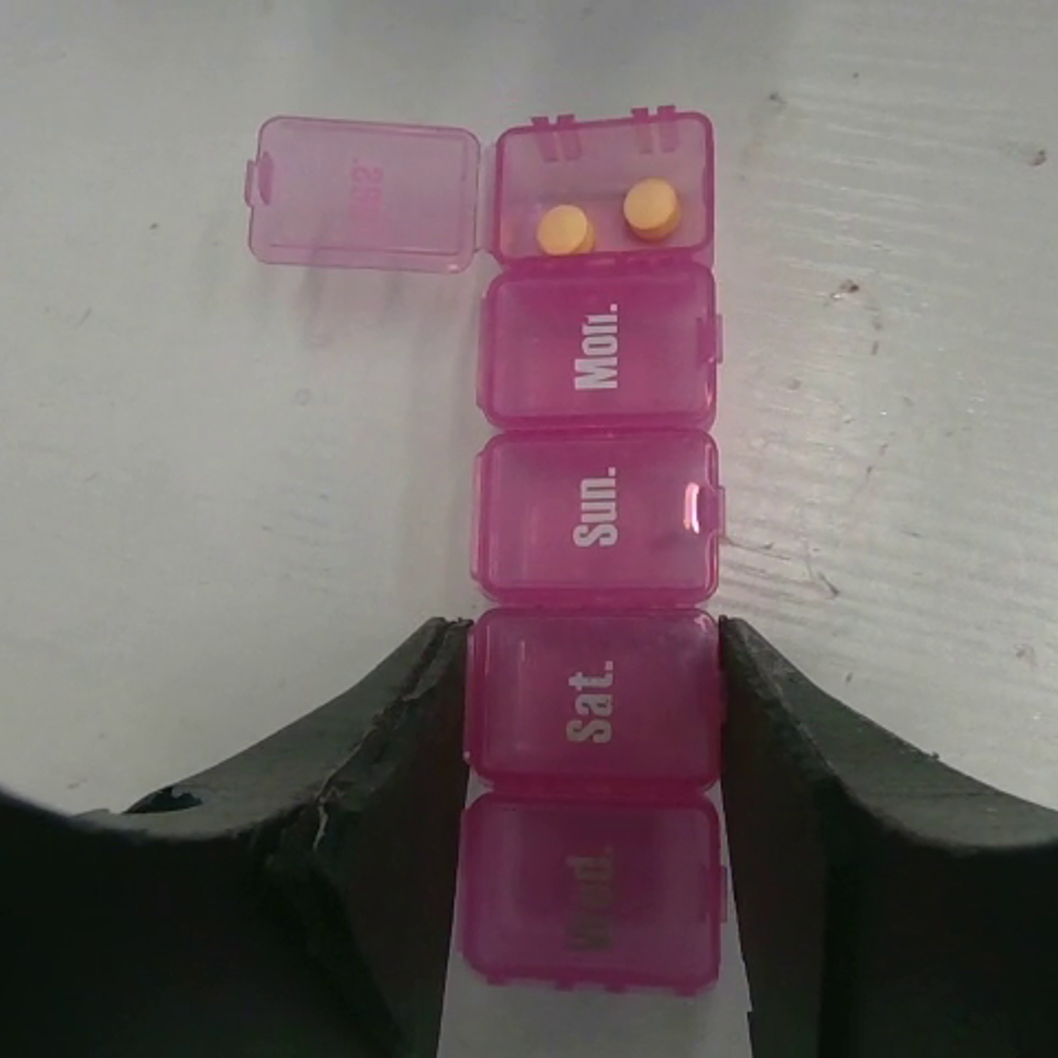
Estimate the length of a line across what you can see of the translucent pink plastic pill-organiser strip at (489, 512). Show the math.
Real span ≈ 15.3 cm
Opposite edges: (479, 145), (503, 980)
Span in pixels = √((503 − 479)² + (980 − 145)²) = 835 px
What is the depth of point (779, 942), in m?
0.10
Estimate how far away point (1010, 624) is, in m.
0.15
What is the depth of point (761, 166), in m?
0.17
